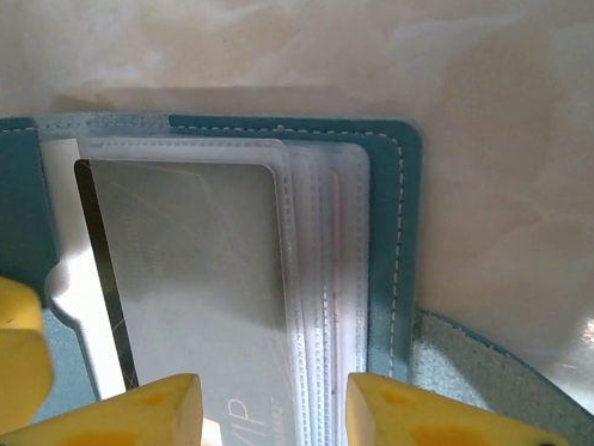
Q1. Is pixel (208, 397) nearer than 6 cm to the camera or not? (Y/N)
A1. N.

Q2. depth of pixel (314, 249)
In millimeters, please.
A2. 98 mm.

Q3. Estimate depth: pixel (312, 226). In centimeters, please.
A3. 9.7 cm.

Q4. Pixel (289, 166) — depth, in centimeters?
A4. 9.4 cm.

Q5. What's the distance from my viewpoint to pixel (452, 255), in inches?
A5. 3.8 in.

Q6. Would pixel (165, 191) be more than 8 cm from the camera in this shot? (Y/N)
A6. Y.

